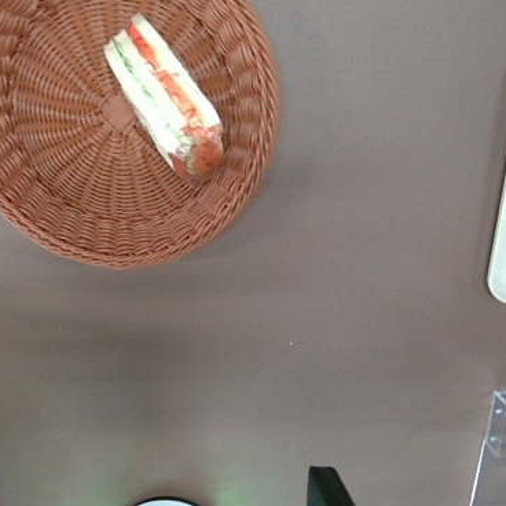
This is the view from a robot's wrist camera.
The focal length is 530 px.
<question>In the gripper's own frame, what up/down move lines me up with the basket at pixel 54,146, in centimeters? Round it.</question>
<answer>up 15 cm</answer>
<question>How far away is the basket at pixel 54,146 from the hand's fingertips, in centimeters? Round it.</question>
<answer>44 cm</answer>
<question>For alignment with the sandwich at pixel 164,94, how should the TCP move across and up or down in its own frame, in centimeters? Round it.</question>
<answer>left 1 cm; up 17 cm</answer>
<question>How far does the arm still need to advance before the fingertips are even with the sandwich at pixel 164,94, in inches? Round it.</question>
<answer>12 in</answer>
